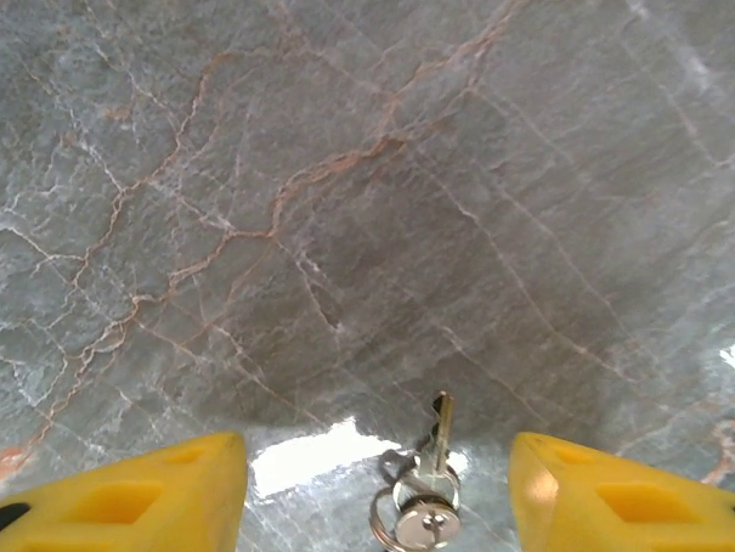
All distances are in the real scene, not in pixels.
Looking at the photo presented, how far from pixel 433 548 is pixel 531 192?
3.12 inches

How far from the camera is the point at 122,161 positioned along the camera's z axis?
94mm

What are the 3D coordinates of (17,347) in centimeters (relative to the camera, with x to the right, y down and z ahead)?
(-7.8, 1.6, 10.7)

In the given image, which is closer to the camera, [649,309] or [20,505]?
[20,505]

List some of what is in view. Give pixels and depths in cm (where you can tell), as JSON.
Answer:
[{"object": "small split ring", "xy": [390, 529]}, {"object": "key", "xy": [436, 462], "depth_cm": 10.2}]

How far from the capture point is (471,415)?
9.8 cm

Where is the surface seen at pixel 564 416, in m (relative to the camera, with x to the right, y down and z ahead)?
(0.040, 0.029, 0.096)

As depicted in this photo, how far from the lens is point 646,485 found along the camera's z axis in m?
0.070

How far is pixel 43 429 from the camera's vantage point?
11.1 centimetres

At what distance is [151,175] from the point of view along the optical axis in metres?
0.094

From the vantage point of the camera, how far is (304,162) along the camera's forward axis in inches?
3.56

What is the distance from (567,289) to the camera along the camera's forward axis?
90 millimetres

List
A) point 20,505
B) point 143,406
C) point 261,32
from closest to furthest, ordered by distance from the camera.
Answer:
point 20,505
point 261,32
point 143,406

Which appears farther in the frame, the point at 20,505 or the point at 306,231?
the point at 306,231

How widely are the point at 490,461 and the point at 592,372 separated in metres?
0.028

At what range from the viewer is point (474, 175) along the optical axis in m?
0.088

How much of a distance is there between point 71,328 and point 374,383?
0.221ft

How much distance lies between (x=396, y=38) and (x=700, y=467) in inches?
4.08
